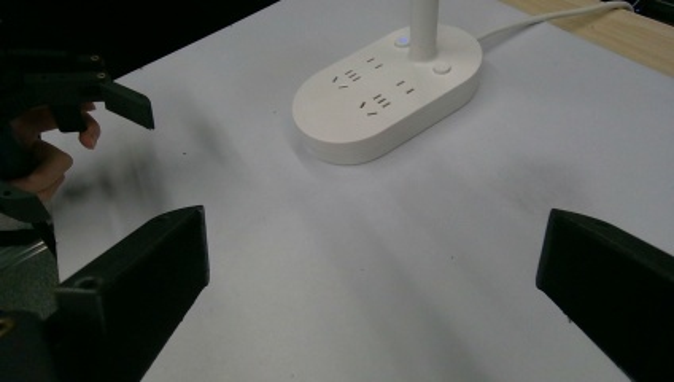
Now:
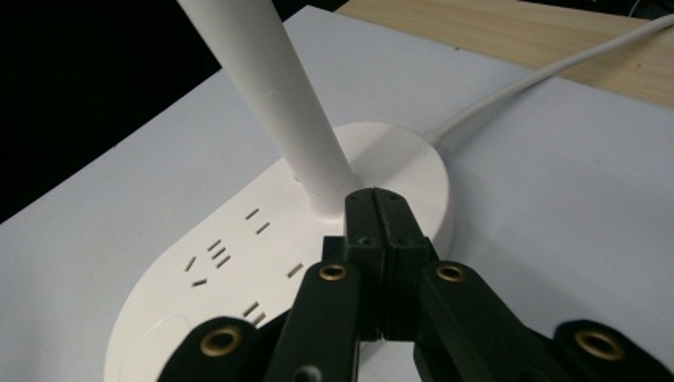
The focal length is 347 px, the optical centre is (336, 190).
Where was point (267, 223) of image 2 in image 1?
[381, 64]
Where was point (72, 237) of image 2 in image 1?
[212, 76]
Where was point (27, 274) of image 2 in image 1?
[183, 94]
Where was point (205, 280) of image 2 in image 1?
[347, 86]
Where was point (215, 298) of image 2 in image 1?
[354, 93]
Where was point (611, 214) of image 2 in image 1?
[555, 85]
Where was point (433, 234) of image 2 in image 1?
[473, 73]
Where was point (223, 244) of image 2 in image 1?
[354, 71]
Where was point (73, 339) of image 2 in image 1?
[237, 125]
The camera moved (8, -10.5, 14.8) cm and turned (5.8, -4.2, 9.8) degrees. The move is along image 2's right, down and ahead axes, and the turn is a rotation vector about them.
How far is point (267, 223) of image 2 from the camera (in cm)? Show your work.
In image 1: (381, 64)
Lens distortion: small
With the camera's turn undone = (381, 64) rotated by (-5.8, 4.2, -9.8) degrees = (386, 94)
Parallax in y = 94 − 223 = -129 px
Pixels from centre = 94 − 190 = -96 px
Depth = (focal length × move down − pixels from centre × move ahead) / parallax = (347 × (-10.5) − (-96) × 14.8) / (-129) = (-3643.5 − (-1420.8)) / (-129) = -2222.7 / (-129) = 17.2 cm
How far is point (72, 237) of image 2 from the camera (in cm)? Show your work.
In image 1: (212, 76)
Lens distortion: small
With the camera's turn undone = (212, 76) rotated by (-5.8, 4.2, -9.8) degrees = (229, 135)
Parallax in x = 229 − 72 = 157 px
Pixels from centre = 229 − 336 = -107 px
Depth = (focal length × move right − pixels from centre × move ahead) / parallax = (347 × 8 − (-107) × 14.8) / 157 = (2776 − (-1583.6)) / 157 = 4359.6 / 157 = 27.8 cm
